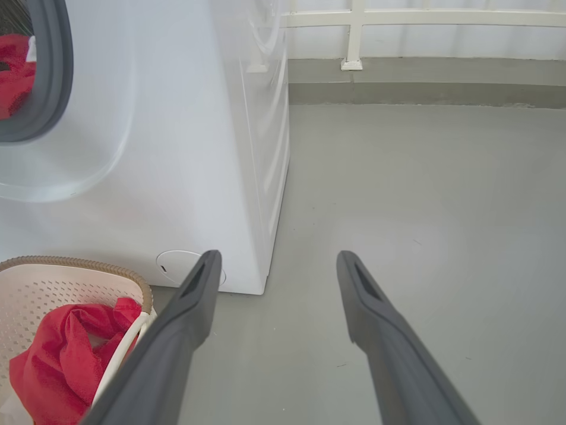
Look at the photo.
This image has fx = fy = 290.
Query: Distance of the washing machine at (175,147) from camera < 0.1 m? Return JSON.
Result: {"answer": false}
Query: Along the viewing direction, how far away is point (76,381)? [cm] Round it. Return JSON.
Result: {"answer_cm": 32}
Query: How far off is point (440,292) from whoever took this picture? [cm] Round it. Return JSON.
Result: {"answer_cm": 49}
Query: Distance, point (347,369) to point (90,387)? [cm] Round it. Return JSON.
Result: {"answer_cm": 33}
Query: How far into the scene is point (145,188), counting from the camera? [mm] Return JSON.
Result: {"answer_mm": 326}
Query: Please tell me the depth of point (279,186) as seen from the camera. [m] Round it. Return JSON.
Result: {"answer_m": 0.58}
